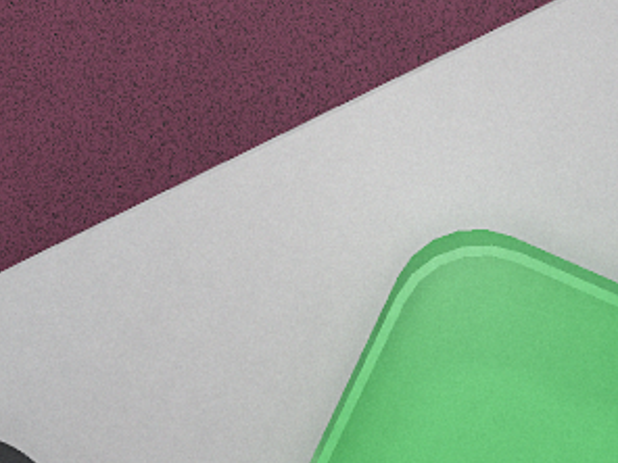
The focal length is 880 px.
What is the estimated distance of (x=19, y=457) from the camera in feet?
1.407

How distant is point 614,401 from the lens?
1.283 ft

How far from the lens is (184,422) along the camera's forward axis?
0.420m

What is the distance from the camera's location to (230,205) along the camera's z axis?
0.399 m

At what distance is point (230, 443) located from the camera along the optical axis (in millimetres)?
420

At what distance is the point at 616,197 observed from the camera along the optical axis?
0.379 metres
